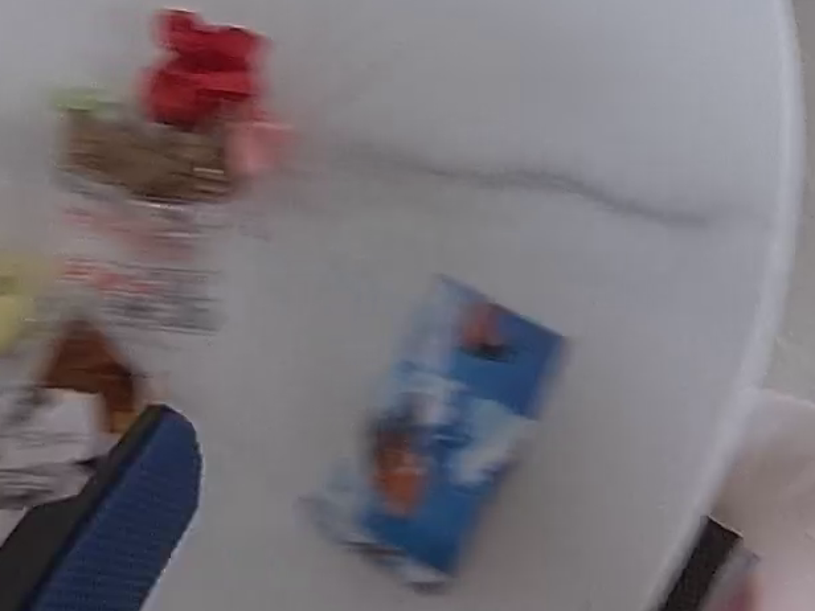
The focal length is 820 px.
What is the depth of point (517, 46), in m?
0.381
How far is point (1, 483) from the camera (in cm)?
21.6
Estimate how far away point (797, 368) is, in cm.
109.5
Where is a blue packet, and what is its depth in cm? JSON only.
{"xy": [443, 434], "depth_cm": 25.2}
